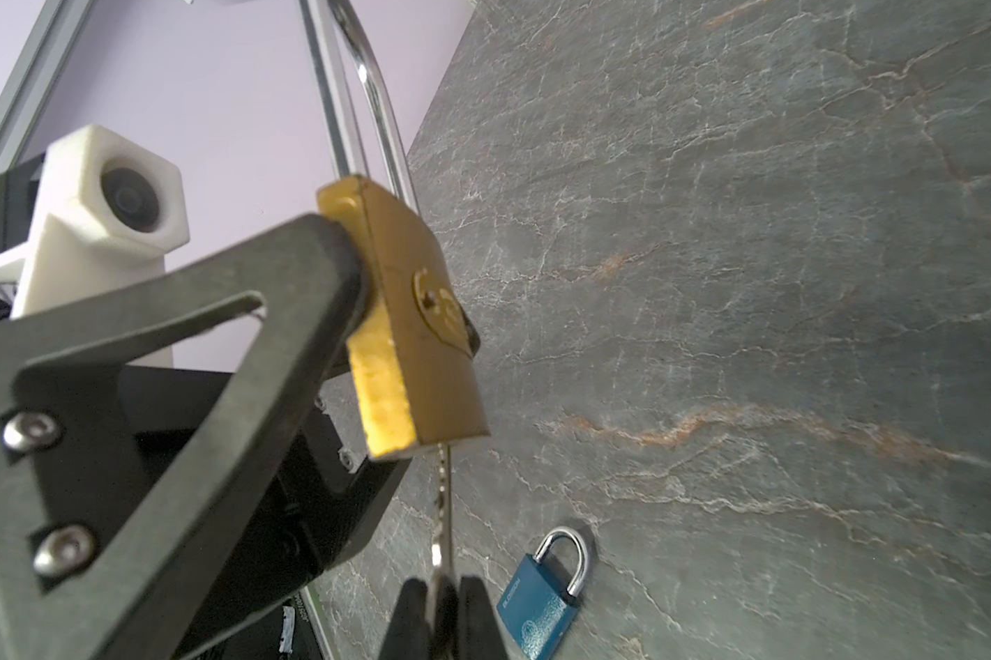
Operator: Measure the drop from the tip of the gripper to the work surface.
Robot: The fingertips are 6.5 inches off the work surface.
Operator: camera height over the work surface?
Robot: The lens's height over the work surface is 9.3 inches.
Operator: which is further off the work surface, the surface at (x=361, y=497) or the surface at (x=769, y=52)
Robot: Of the surface at (x=361, y=497) and the surface at (x=769, y=52), the surface at (x=361, y=497) is higher.
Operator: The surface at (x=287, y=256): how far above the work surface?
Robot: The surface at (x=287, y=256) is 8.5 inches above the work surface.
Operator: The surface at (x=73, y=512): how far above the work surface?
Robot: The surface at (x=73, y=512) is 9.0 inches above the work surface.
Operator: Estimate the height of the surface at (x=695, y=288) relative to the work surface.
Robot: The surface at (x=695, y=288) is 0.0 inches above the work surface.
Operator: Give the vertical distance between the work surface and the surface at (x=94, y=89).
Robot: The surface at (x=94, y=89) is 13.1 inches above the work surface.
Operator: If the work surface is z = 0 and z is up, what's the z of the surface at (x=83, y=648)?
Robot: Measured up from the work surface, the surface at (x=83, y=648) is at 8.7 inches.
